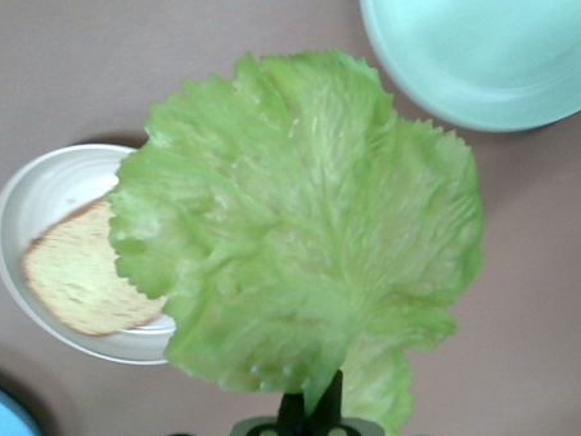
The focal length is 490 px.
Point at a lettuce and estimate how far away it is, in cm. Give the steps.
Location: (303, 221)
Edges: (130, 156), (458, 294)
Span in the image = √((458 - 130)² + (294 - 156)²) = 356 px
True span ≈ 10.2 cm
Distance from the camera = focal length × true span / span in the image = 490 × 10.2 / 356 = 14.0 cm
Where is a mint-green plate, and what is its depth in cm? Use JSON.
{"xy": [506, 20], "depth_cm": 33.0}
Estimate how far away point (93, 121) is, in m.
0.373
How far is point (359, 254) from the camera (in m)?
0.138
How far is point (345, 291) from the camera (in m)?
0.138
